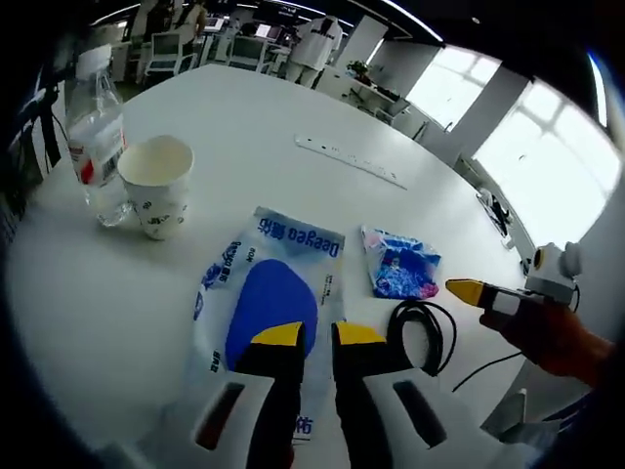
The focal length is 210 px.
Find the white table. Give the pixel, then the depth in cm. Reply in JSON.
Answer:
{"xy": [245, 128], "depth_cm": 33.8}

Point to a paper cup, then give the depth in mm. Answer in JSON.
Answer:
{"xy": [158, 186], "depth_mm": 106}

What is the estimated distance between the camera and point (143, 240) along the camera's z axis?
0.491 feet

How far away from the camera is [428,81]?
113.41 inches

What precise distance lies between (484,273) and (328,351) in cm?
54.4

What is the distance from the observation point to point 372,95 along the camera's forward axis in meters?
2.992

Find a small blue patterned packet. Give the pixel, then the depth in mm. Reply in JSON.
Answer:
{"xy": [400, 264], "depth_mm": 272}

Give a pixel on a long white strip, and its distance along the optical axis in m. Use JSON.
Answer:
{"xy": [352, 160], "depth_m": 0.427}

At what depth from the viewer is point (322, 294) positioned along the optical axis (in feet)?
0.649

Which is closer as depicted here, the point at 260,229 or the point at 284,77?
the point at 260,229

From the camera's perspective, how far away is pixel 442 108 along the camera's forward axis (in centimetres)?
261.1

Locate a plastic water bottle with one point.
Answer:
(96, 146)

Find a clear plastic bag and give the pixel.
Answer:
[256,256]

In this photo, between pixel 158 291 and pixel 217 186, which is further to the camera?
pixel 217 186

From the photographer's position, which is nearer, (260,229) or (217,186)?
(260,229)

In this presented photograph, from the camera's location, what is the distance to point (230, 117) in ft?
1.129

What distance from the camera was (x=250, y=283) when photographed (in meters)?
0.172

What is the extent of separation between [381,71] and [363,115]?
5.654 m

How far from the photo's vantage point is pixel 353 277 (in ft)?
0.783

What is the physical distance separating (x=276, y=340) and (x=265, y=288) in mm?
93

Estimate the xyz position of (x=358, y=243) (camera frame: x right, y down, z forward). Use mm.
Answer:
(55, 14, 277)

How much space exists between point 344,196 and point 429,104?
4.047 m

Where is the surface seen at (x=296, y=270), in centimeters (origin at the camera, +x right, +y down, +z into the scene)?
(-2.2, 3.6, 20.2)
